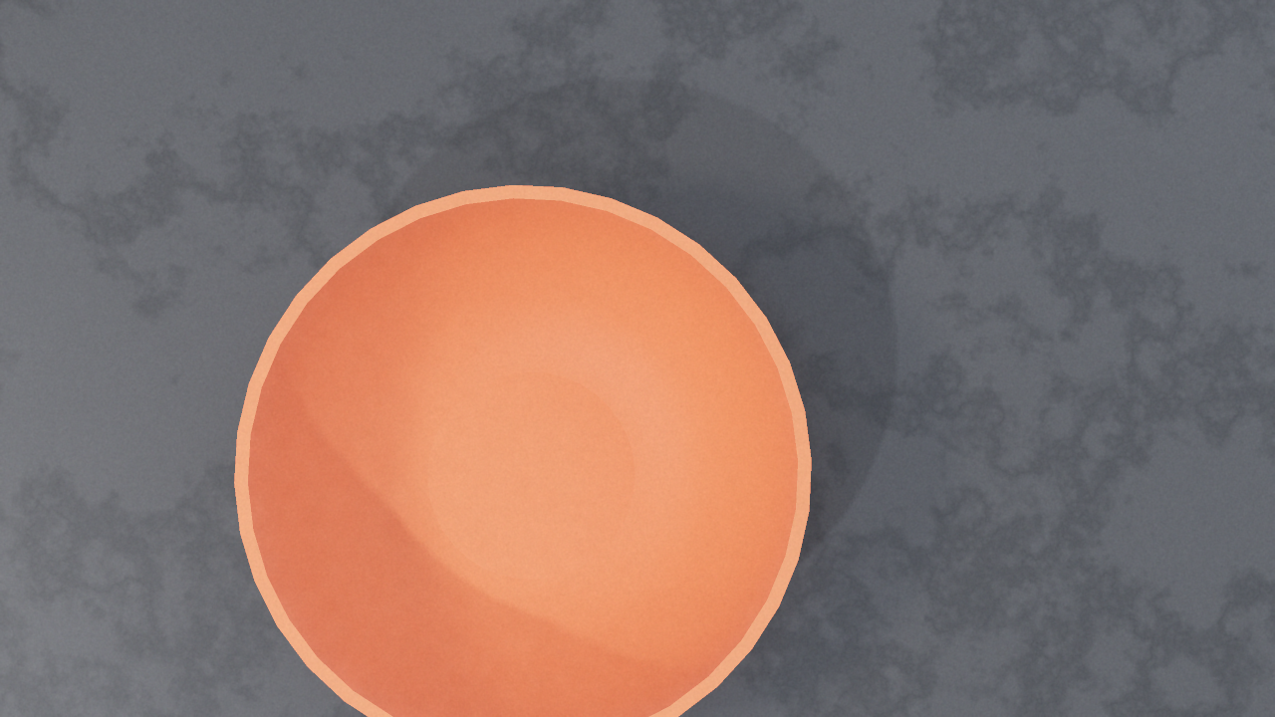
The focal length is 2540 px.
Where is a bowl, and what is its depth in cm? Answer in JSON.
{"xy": [523, 463], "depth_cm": 60.8}
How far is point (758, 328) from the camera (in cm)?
56.5
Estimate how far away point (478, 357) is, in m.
0.609
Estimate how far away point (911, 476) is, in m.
0.612
